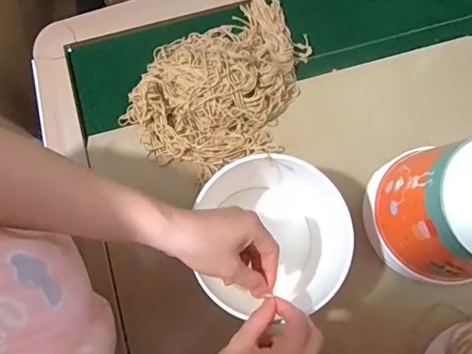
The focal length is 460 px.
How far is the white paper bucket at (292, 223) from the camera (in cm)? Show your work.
Edge pixels: (247, 156), (247, 319)
True size ≈ 18.4 cm
Apparent size = 319 − 156 = 163 px
Depth = focal length × true size / apparent size = 460 × 18.4 / 163 = 51.9 cm
